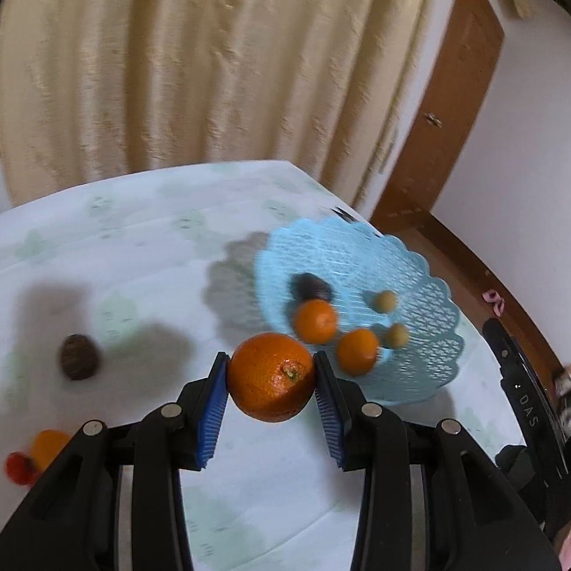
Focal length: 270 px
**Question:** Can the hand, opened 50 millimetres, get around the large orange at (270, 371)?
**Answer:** yes

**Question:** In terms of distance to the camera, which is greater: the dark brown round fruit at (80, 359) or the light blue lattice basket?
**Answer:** the light blue lattice basket

